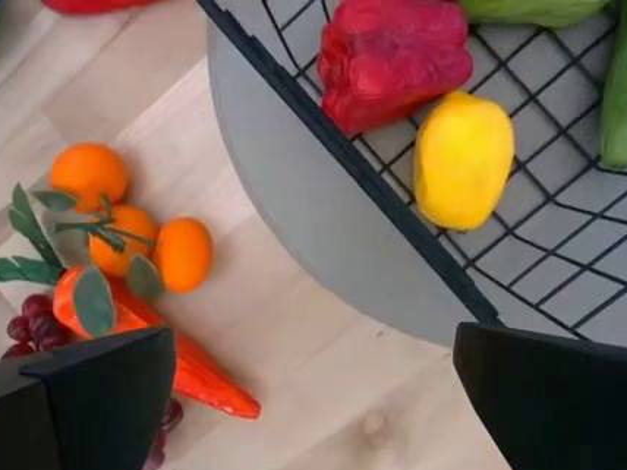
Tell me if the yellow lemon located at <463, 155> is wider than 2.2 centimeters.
yes
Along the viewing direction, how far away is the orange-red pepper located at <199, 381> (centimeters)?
That's 28.7 centimeters.
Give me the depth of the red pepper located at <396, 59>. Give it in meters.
About 0.222 meters.
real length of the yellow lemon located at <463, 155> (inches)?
2.6 inches or so.
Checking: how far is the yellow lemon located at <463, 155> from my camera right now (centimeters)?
About 23.5 centimeters from the camera.
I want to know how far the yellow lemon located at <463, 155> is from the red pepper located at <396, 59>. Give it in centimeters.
Close to 5.8 centimeters.
